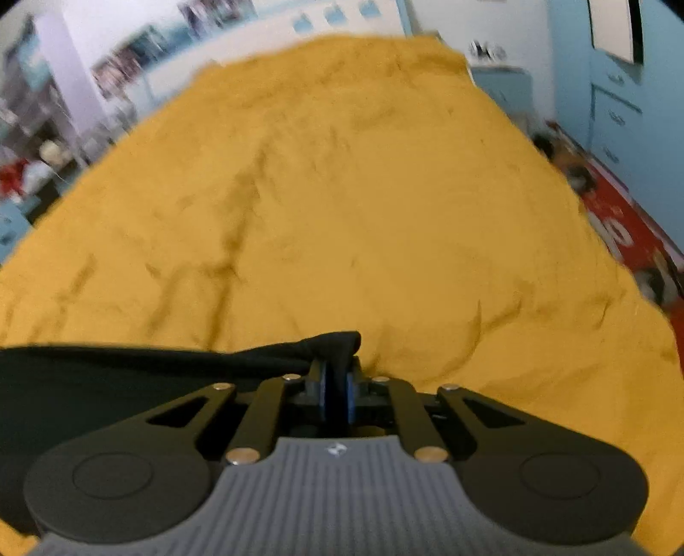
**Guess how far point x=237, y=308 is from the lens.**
~24.2 centimetres

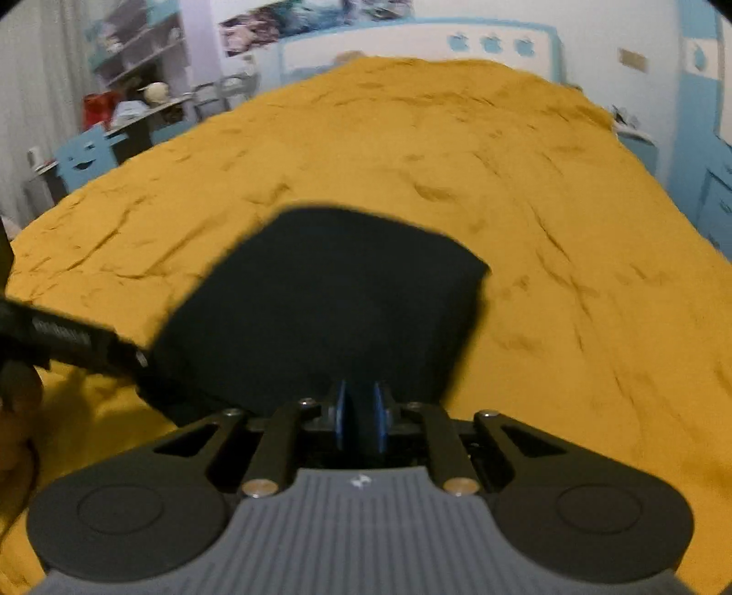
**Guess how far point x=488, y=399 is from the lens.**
~18.5 centimetres

